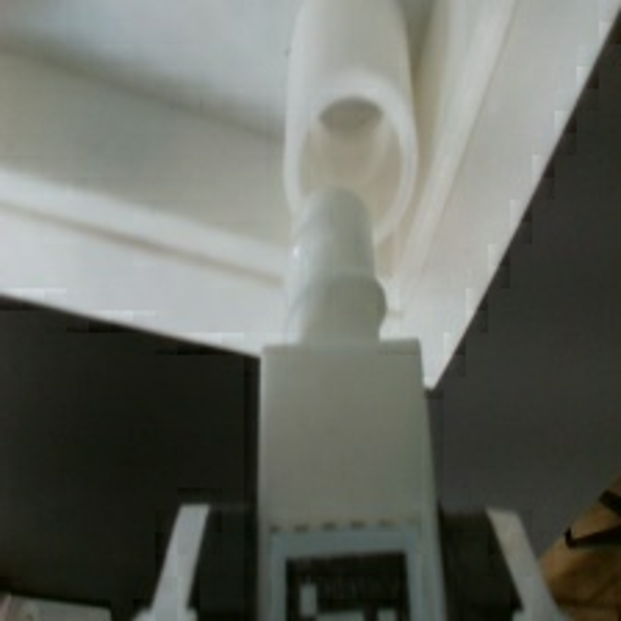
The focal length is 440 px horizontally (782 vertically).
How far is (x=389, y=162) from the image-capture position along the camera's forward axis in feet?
0.365

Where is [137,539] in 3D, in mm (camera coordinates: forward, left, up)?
(265, 107, -79)

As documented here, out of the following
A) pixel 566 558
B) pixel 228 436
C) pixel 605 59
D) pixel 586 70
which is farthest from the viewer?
pixel 566 558

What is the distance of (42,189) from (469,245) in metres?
0.108

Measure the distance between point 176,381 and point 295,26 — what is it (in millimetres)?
116

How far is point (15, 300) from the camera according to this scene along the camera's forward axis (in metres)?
0.167

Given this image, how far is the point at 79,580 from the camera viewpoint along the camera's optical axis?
0.293 meters

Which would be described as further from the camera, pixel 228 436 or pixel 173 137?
pixel 228 436

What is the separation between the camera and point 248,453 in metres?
0.220

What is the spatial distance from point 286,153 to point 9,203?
0.068m

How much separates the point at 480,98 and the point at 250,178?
0.190ft

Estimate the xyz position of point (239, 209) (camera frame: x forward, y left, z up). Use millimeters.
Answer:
(113, 19, 14)

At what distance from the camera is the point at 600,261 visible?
0.162 m

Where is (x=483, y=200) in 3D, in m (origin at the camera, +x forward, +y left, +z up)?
(0.113, -0.044, 0.015)

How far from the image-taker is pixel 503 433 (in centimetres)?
21.5

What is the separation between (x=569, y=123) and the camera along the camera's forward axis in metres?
0.136

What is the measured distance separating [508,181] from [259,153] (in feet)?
0.214

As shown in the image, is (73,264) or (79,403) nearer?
(73,264)

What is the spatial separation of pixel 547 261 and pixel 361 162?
3.42 inches

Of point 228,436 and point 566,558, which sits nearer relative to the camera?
point 228,436

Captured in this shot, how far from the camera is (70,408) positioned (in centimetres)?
20.1

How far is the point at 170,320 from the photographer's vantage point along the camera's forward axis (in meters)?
0.124

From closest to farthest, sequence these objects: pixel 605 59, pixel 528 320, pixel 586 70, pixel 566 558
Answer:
pixel 586 70 → pixel 605 59 → pixel 528 320 → pixel 566 558
